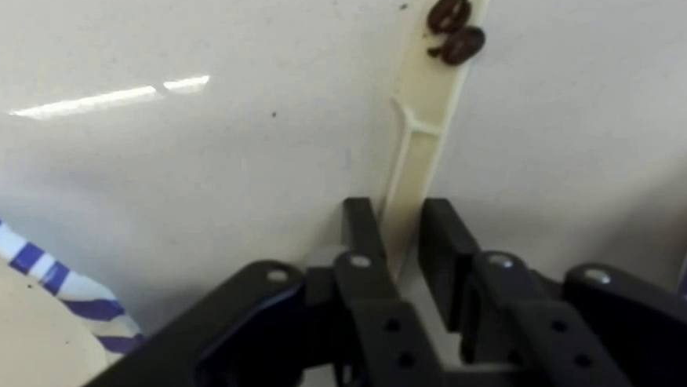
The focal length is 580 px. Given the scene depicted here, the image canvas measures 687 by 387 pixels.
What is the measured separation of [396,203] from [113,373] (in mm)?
100

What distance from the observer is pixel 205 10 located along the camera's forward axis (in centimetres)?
14.6

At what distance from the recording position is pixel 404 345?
0.09 meters

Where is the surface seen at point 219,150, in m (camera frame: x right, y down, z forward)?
(-0.035, -0.012, 0.159)

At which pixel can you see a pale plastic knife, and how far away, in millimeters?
[437,82], 160 millimeters

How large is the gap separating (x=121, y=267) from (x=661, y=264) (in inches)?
6.58

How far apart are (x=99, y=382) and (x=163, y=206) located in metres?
0.08

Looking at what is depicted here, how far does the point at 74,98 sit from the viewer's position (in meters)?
0.15

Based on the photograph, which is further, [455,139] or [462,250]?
[455,139]

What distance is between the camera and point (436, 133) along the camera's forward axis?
0.17 m

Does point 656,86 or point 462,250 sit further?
point 656,86

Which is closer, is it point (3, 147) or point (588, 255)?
point (3, 147)

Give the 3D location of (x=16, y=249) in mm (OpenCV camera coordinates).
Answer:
(-74, 13, 125)

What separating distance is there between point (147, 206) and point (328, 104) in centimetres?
6.0

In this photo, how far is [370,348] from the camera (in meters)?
0.09

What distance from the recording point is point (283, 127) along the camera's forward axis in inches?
6.28

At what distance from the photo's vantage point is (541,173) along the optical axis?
0.571 feet

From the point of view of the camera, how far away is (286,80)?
0.15 meters
